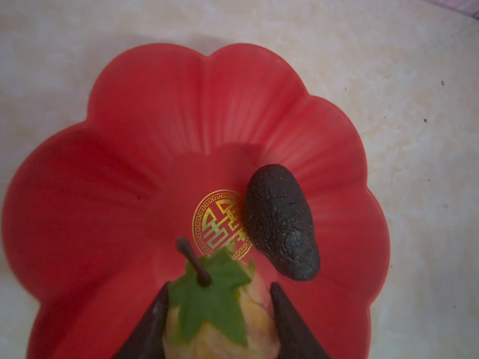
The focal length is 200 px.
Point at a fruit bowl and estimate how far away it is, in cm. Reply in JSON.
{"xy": [127, 156], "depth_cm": 13.9}
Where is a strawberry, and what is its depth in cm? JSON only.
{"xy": [220, 326], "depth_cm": 6.7}
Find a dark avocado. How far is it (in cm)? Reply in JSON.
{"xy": [279, 220], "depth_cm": 14.2}
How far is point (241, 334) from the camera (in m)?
0.066
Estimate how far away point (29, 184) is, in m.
0.100
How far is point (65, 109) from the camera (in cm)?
15.3
